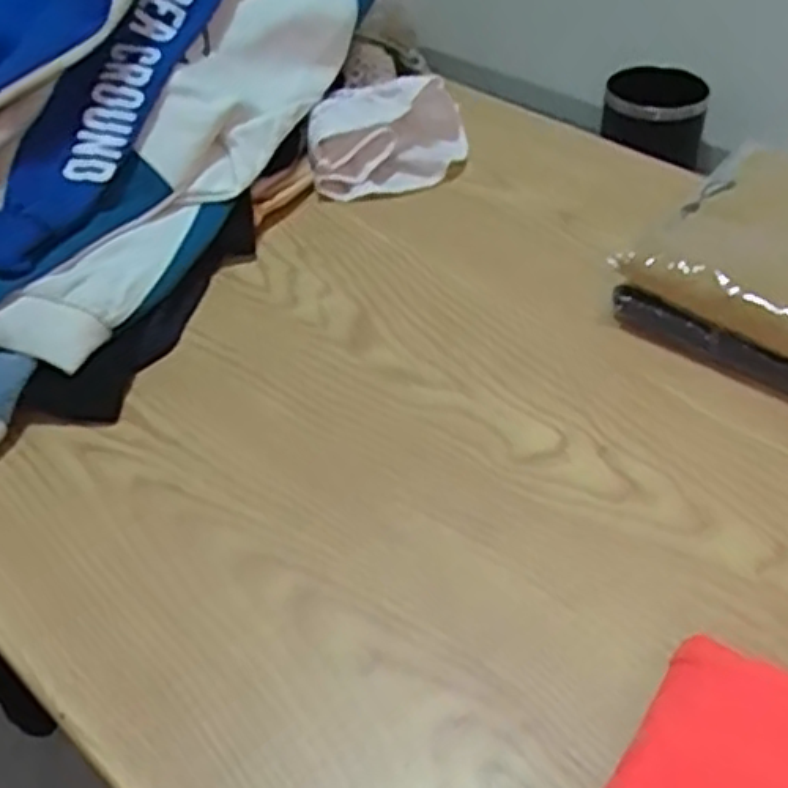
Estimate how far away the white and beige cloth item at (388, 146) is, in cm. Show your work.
Endpoints: (308, 156), (463, 125)
Physical span ~ 12.5 cm
Apparent span = sqrt((463 - 308)**2 + (156 - 125)**2) = 158 px
Focal length ~ 890 px
Depth = focal length * physical span / apparent span = 890 * 12.5 / 158 = 70.4 cm
